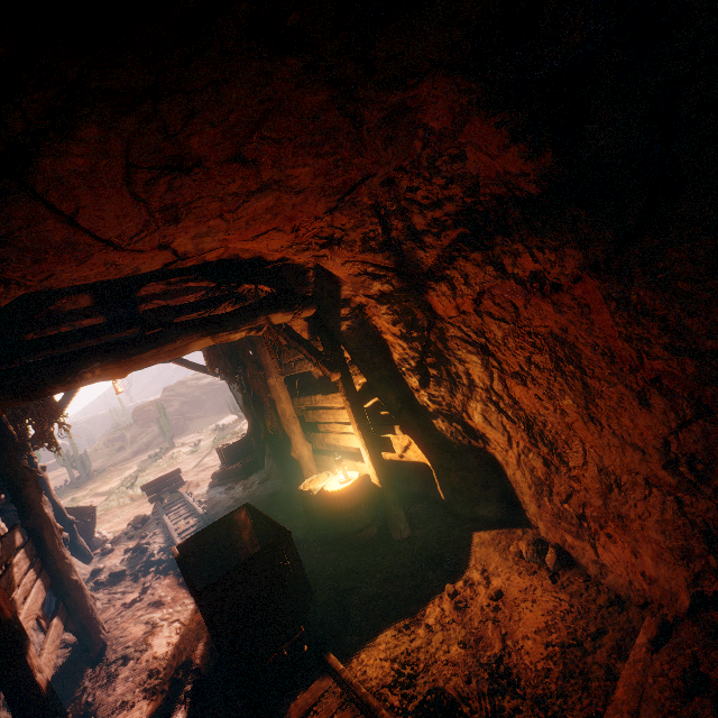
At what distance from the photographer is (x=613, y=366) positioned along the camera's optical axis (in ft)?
9.51

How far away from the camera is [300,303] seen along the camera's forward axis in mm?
4707

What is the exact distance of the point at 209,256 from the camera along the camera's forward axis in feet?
12.3

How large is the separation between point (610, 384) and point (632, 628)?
2157 millimetres

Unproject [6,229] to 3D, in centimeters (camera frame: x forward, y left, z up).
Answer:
(200, 197, 72)

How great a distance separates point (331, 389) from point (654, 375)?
15.7 ft

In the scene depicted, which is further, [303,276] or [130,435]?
[130,435]

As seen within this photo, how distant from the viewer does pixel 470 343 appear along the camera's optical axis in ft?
13.1

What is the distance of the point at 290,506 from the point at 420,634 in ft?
15.1

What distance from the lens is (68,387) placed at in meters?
3.44

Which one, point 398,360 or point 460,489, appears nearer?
point 398,360

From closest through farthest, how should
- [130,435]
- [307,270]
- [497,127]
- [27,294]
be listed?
[497,127] → [27,294] → [307,270] → [130,435]

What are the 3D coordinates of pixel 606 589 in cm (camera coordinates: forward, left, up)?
(354, -244, -227)

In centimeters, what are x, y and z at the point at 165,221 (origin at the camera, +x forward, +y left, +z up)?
(266, 144, 102)

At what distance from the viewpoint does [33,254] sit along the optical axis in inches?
90.0

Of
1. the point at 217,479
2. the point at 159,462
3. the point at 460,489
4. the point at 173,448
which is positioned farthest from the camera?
the point at 173,448

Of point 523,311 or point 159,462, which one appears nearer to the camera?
point 523,311

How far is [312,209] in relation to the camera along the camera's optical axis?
3.25 metres

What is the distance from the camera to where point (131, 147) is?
1774mm

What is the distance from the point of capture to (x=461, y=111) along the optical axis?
8.27 feet

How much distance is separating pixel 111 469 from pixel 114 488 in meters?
8.68

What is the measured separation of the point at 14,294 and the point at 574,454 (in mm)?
4970

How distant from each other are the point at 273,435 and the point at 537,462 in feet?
22.1
